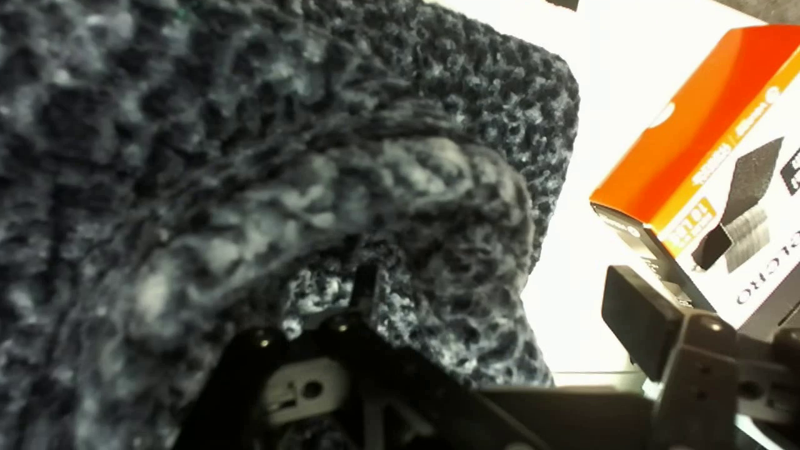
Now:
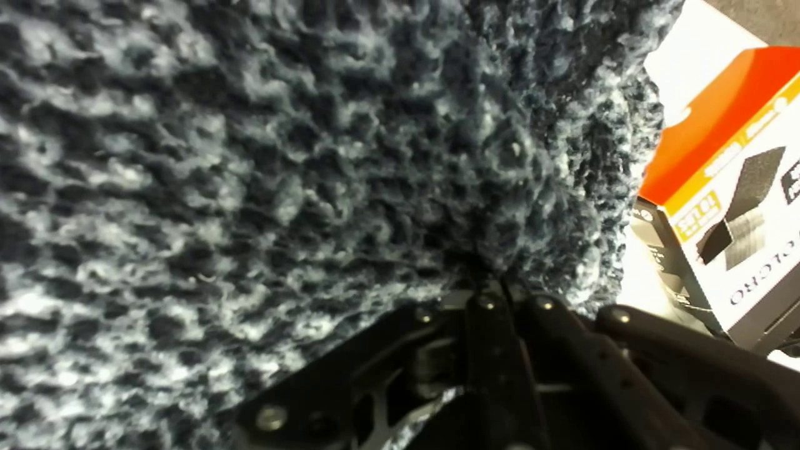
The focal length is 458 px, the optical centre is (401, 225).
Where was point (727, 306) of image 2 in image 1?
[734, 307]
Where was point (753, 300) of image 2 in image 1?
[762, 297]
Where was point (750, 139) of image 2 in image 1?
[740, 138]
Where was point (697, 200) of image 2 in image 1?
[687, 210]
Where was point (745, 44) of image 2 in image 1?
[731, 22]
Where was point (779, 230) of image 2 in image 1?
[784, 223]
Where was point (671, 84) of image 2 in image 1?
[650, 81]
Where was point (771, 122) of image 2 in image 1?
[763, 115]
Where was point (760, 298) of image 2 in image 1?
[770, 293]
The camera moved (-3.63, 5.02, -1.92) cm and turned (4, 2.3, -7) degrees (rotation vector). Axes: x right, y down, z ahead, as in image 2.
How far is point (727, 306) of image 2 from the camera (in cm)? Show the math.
Match in image 1: (734, 307)
Lens distortion: small
Corrected for the turn = (734, 307) rotated by (-4, -2.3, 7) degrees = (698, 376)
Parallax in y = 376 - 306 = 70 px
Pixels from centre = 376 - 225 = 151 px
Depth = (focal length · move down - pixels from centre · move ahead) / parallax = (458 · 5.02 - 151 · (-1.92)) / 70 = (2299.16 - (-289.92)) / 70 = 2589.08 / 70 = 37.0 cm
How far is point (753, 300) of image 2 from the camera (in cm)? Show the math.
Match in image 1: (762, 297)
Lens distortion: small
Corrected for the turn = (762, 297) rotated by (-4, -2.3, 7) degrees = (726, 370)
Parallax in y = 370 - 300 = 70 px
Pixels from centre = 370 - 225 = 145 px
Depth = (focal length · move down - pixels from centre · move ahead) / parallax = (458 · 5.02 - 145 · (-1.92)) / 70 = (2299.16 - (-278.4)) / 70 = 2577.56 / 70 = 36.8 cm
